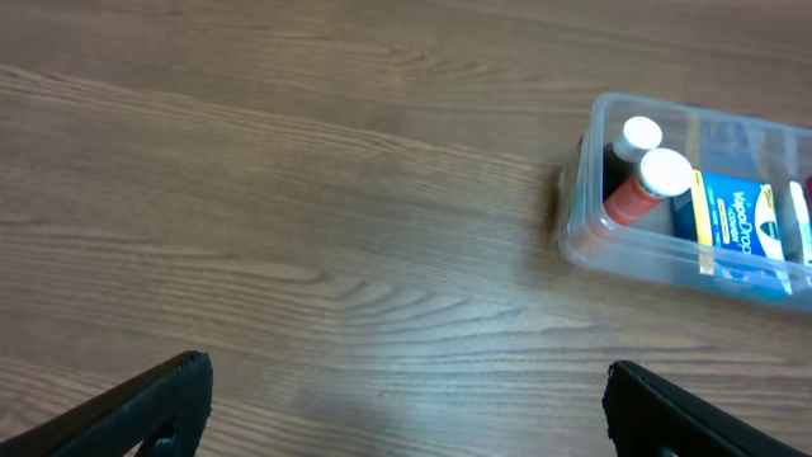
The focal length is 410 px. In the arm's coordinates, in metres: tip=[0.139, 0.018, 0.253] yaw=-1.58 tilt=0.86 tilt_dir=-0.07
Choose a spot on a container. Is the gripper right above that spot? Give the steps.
Container: pixel (740, 146)
Spot straight below the gripper: (382, 397)
Gap right in the image ≈ 0.310 m
Gap up in the image ≈ 0.210 m
Image right, in the arm's axes = (cos(yaw), sin(yaw)) = (cos(-1.58), sin(-1.58)) = (-0.009, -1.000)
Image up, in the arm's axes = (-sin(yaw), cos(yaw)) = (1.000, -0.009)
Move = gap right × image right + gap up × image up = 0.310 × (-0.009, -1.000) + 0.210 × (1.000, -0.009) = (0.207, -0.312) m
Target = tip + move = (0.139, 0.018) + (0.207, -0.312) = (0.346, -0.294) m
Distance to move = √(0.207² + (-0.312)²) = 0.374 m
Lined up (within 0.02 m)? 0.374 ≥ 0.02, so no
